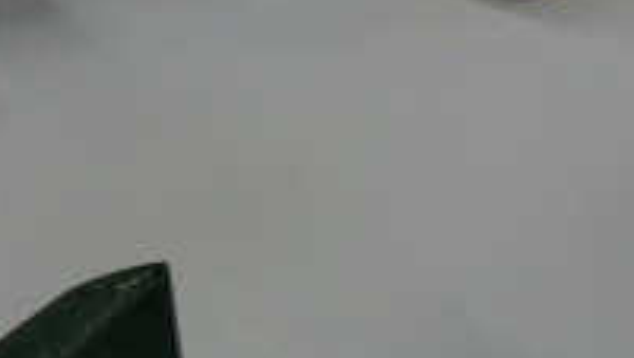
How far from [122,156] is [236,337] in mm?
117

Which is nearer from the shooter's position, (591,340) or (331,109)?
(591,340)

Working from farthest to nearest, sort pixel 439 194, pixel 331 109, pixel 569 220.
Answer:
pixel 331 109 > pixel 439 194 > pixel 569 220

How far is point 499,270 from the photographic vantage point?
0.611 ft

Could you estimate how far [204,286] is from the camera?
0.22 m

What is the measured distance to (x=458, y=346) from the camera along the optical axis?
0.17 meters

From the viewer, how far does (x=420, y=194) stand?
220 mm

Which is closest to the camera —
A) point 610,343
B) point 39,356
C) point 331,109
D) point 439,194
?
point 39,356

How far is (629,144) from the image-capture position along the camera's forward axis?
0.683ft

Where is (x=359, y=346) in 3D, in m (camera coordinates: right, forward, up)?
(0.012, 0.182, -0.045)

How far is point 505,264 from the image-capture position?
187mm

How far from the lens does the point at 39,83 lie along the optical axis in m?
0.36

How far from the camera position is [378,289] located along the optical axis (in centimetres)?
19.5

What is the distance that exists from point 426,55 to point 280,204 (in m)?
0.09

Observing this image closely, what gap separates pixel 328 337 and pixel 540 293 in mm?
59

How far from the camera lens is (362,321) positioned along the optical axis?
7.41 inches

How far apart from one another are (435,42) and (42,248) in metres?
0.17

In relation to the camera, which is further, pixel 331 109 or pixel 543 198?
pixel 331 109

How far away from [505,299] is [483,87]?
103 mm

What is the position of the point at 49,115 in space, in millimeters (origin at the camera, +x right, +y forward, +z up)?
(-114, 331, 26)

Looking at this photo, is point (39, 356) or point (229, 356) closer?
point (39, 356)

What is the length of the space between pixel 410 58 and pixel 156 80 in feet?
0.38

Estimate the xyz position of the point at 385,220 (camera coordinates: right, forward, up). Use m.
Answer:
(0.022, 0.216, -0.013)
